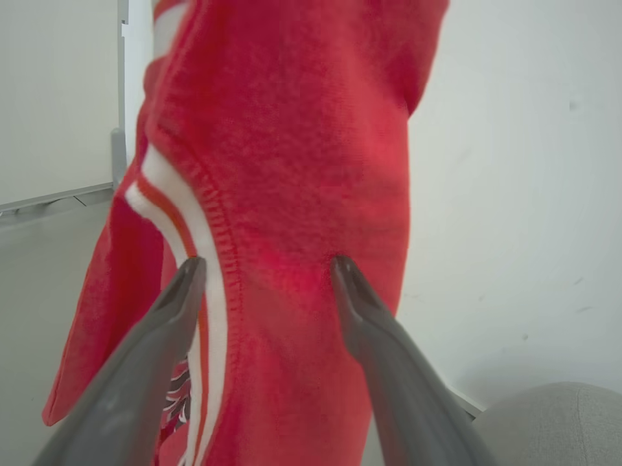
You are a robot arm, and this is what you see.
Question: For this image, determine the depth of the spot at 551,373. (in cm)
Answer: I'd estimate 54.3 cm.

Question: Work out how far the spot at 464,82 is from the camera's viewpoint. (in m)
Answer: Close to 0.501 m.

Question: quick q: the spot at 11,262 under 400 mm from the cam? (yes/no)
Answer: No

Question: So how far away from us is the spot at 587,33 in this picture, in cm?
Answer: It's 41.8 cm away.

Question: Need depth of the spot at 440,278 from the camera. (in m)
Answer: 0.597 m from the camera.

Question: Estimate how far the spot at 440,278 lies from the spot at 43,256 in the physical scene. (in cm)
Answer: 90.2 cm

